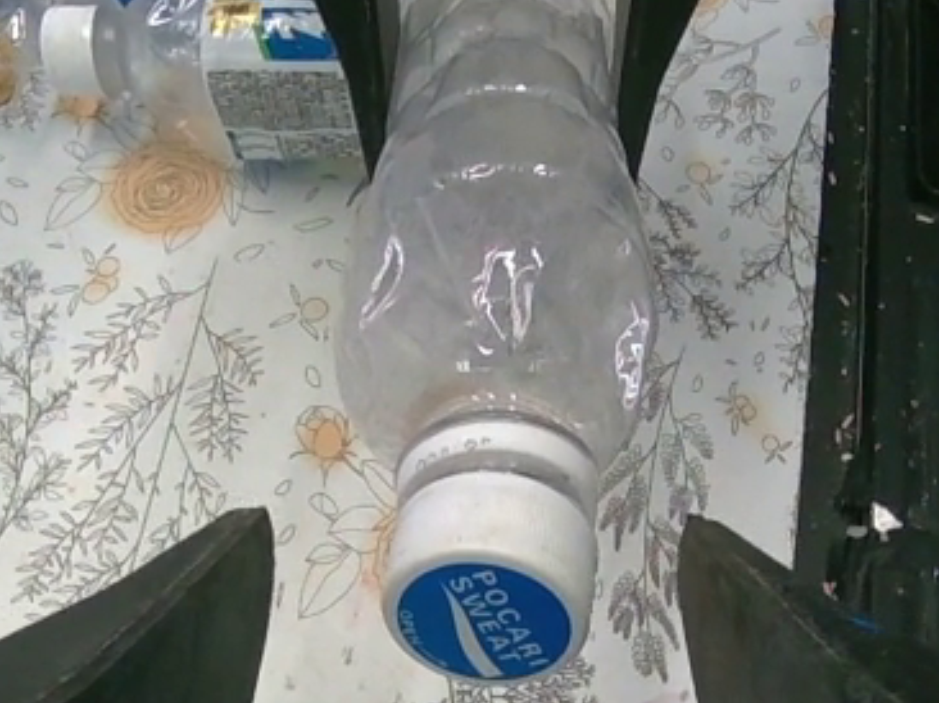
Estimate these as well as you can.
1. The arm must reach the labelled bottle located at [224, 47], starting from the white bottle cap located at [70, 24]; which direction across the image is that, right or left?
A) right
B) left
A
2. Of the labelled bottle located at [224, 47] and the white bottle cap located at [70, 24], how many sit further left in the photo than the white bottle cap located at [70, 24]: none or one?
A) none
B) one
A
